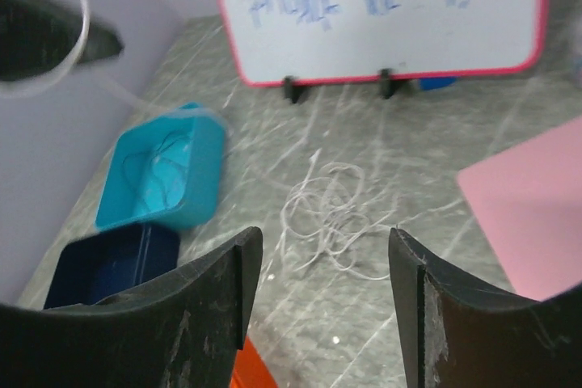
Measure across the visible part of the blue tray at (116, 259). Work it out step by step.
Actual size ≈ 20.3 cm
Opposite edges: (52, 282), (180, 242)
Size in pixels = √((180 − 52)² + (282 − 242)²) = 134 px
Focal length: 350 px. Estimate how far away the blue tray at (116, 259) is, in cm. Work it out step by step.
Depth = focal length × actual size / size in pixels = 350 × 20.3 / 134 = 53.0 cm
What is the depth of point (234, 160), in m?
0.54
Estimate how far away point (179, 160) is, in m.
0.59
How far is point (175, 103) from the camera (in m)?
0.67
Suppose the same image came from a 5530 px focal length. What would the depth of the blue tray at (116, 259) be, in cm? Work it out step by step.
Depth = focal length × actual size / size in pixels = 5530 × 20.3 / 134 = 837.8 cm
